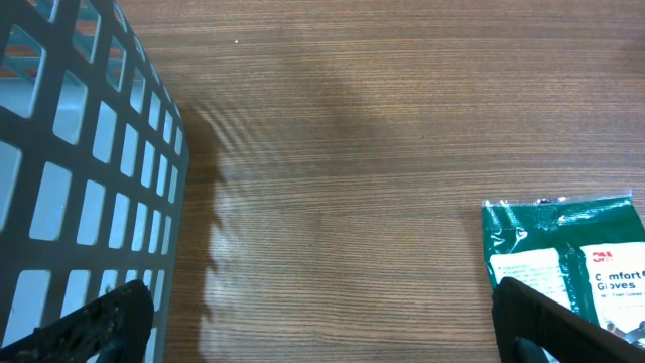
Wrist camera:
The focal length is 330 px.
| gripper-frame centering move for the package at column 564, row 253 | Right 20 centimeters, then down 10 centimeters. |
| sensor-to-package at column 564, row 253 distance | 26 centimeters. |
